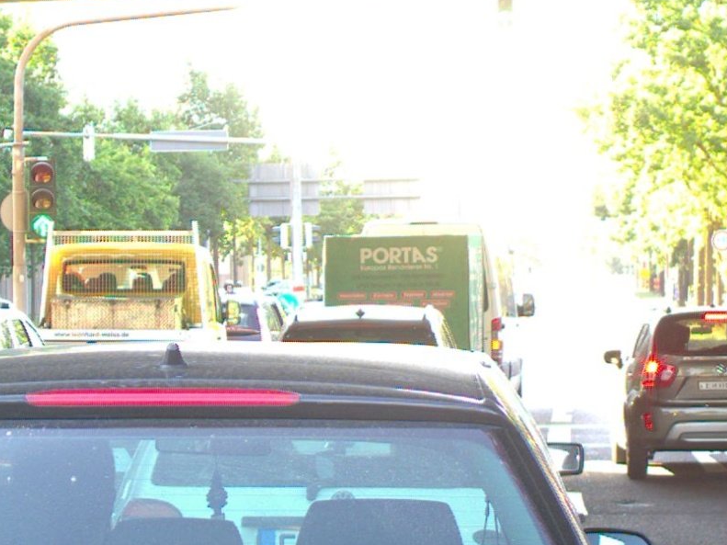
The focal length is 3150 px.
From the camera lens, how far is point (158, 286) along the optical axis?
35999 mm

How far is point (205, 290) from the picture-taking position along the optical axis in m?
36.1

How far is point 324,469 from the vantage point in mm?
4656

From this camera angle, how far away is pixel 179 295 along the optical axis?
118ft
